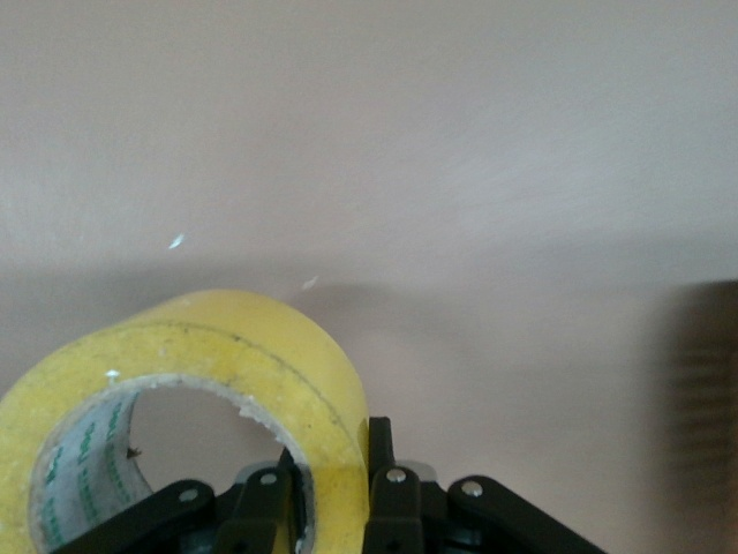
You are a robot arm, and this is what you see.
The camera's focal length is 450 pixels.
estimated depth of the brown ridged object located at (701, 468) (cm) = 24.8
